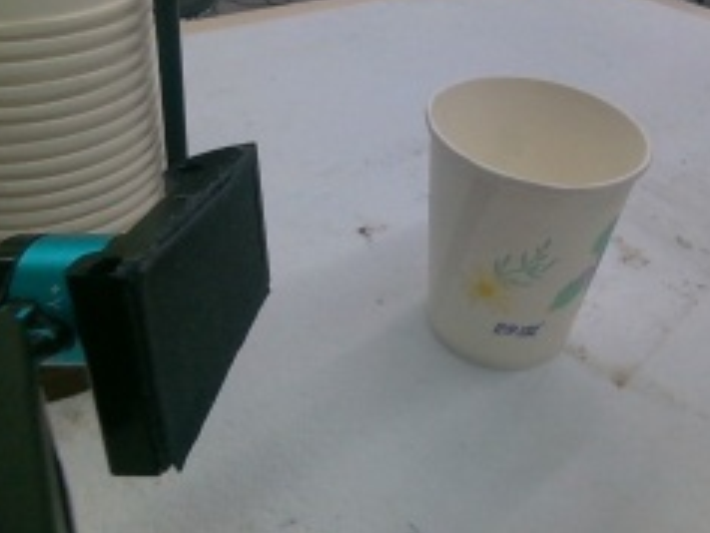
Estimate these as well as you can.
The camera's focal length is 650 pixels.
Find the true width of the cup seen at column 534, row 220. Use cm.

5.8 cm

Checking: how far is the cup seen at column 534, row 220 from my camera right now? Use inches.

7.2 in

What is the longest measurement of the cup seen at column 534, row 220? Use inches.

3.8 in

